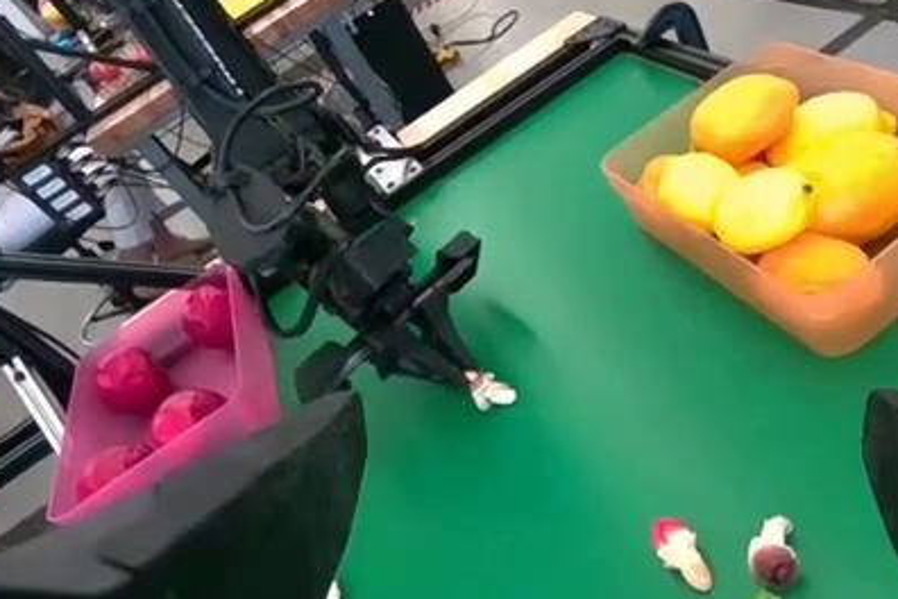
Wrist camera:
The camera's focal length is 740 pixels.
The photo shows the yellow oval fruit at [744, 112], relative to the round red toy fruit at [191, 405], on the right.
The yellow oval fruit at [744, 112] is the target; the vertical direction the round red toy fruit at [191, 405] needs to travel in the image is up.
